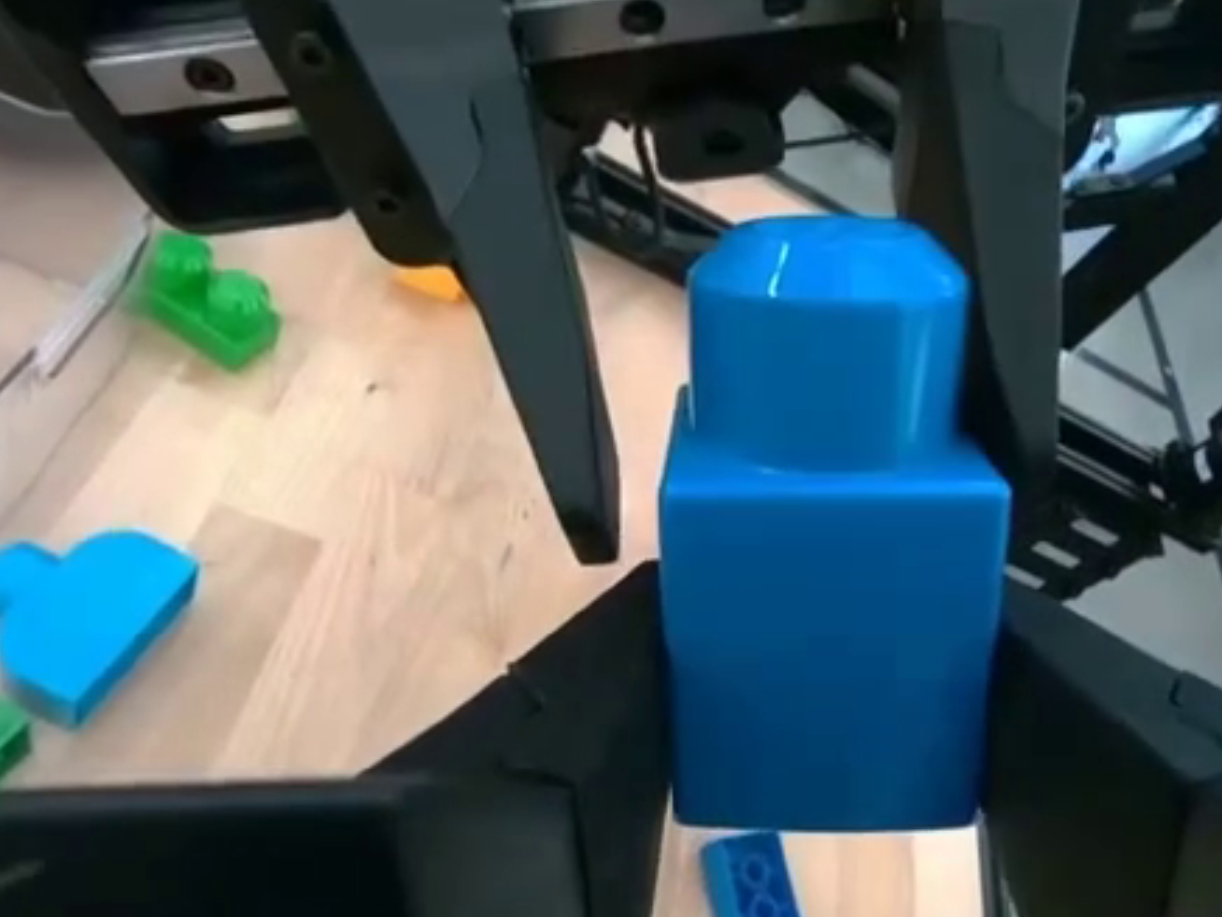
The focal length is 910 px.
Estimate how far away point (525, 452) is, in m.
0.489
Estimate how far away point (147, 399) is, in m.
0.404
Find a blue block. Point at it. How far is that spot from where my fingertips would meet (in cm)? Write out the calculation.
Where the fingertips would meet: pixel (809, 588), depth: about 11.0 cm
Blue block: pixel (85, 604), depth: about 31.7 cm
Ahead = object depth - fingertip depth = 31.7 - 11.0 = 20.7 cm
Right of the fingertips: about -23.6 cm
Down from the fingertips: about 4.2 cm
Distance = sqrt(ahead^2 + right^2 + down^2) = sqrt(20.7^2 + (-23.6)^2 + 4.2^2) = 31.7 cm
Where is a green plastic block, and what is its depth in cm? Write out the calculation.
Pixel: (208, 304)
Opposite edges: (185, 338), (230, 270)
Apparent span = sqrt((230 - 185)^2 + (338 - 270)^2) = 82 px
Real span: about 3.8 cm
Depth = focal length * real span / apparent span = 910 * 3.8 / 82 = 42.2 cm
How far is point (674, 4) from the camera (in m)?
0.125
